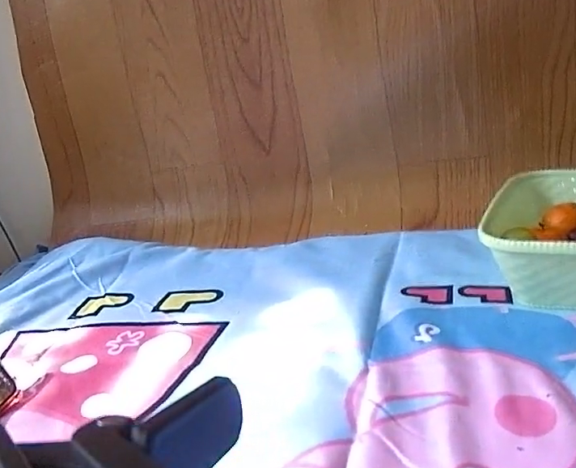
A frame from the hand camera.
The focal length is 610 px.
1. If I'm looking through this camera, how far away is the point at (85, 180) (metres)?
0.679 metres.
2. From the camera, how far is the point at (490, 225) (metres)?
0.399 metres.
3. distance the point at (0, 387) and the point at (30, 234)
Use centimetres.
37.0 centimetres.
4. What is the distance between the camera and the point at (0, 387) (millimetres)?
387 millimetres.
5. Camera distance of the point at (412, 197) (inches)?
22.6 inches.
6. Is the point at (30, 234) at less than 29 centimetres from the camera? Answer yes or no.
No.
